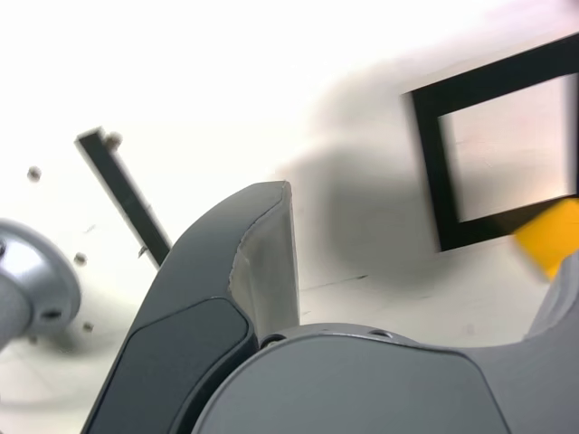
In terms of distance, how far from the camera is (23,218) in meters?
0.245

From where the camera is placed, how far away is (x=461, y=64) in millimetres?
180

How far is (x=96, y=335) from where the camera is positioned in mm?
294

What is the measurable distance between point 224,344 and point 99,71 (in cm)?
19.0

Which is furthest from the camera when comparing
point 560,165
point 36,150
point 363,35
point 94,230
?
point 94,230

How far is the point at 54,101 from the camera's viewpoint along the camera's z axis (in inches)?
8.05

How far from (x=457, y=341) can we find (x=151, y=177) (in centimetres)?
25.0

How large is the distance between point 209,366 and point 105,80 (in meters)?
0.191

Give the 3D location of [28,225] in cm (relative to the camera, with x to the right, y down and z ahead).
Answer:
(-18.3, 0.6, 24.7)

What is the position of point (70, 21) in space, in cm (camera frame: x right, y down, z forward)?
(-11.4, -10.3, 18.4)

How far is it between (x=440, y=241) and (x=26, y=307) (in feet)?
0.956

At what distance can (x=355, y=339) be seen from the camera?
0.061 meters

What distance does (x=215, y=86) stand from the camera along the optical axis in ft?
0.636

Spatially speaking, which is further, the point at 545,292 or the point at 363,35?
the point at 545,292

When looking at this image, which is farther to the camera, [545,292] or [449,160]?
[545,292]

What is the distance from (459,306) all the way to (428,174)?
0.106 meters

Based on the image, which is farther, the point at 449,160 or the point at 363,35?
the point at 449,160

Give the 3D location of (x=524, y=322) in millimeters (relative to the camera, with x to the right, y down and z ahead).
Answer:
(172, 76, 253)

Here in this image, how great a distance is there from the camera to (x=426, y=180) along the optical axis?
8.26 inches

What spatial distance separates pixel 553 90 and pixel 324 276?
6.64 inches

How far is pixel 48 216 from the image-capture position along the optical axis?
0.243m

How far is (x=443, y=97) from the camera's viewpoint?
187mm

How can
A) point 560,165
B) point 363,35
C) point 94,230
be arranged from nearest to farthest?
point 363,35, point 560,165, point 94,230
